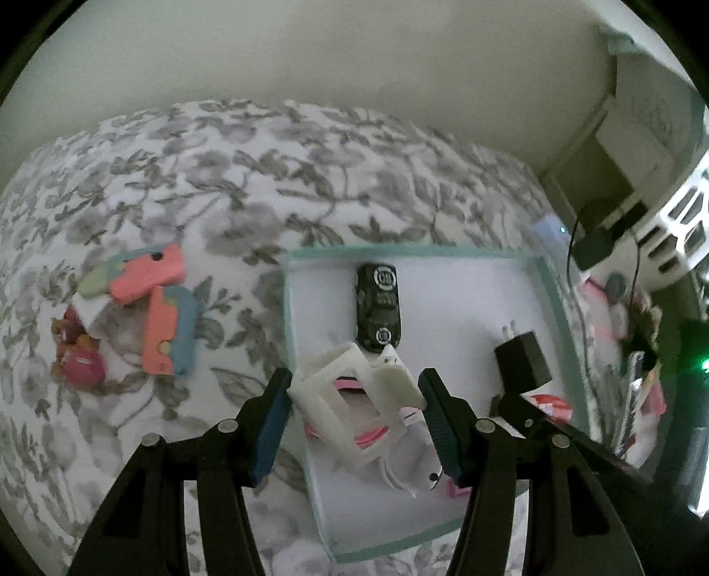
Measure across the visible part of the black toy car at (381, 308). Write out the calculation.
Real size ≈ 3.3 cm
Edges: (356, 308), (399, 308)
Size in pixels = 399 − 356 = 43 px
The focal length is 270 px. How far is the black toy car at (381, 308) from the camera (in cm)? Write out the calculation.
Distance = focal length × real size ÷ size in pixels = 270 × 3.3 ÷ 43 = 20.7 cm
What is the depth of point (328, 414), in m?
0.101
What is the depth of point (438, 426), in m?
0.087
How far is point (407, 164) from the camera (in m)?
0.320
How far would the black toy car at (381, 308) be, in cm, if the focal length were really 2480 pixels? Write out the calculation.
Distance = focal length × real size ÷ size in pixels = 2480 × 3.3 ÷ 43 = 190.3 cm
